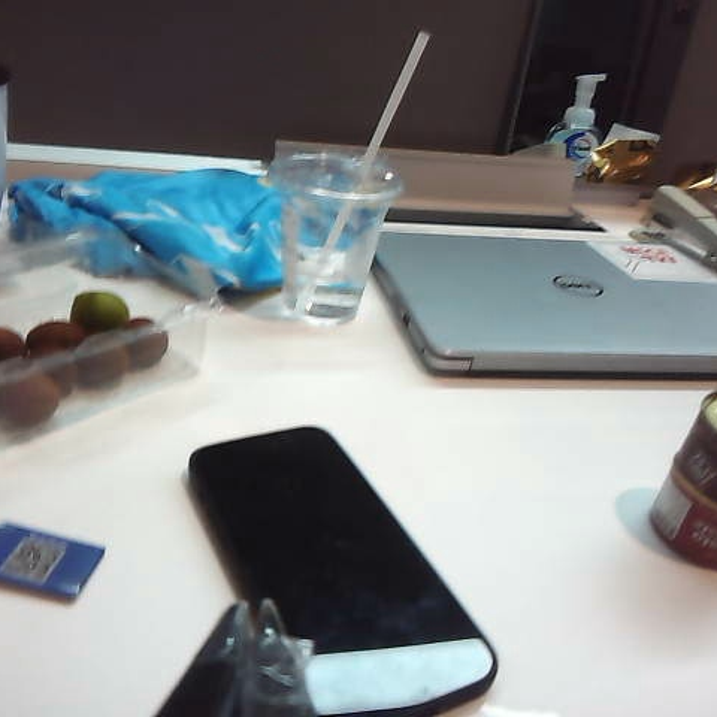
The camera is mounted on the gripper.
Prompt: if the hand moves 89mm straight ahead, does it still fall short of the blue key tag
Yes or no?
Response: yes

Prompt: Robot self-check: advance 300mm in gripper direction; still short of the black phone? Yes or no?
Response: no

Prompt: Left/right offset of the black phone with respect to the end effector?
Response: right: 12mm

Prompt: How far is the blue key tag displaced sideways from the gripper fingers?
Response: left: 113mm

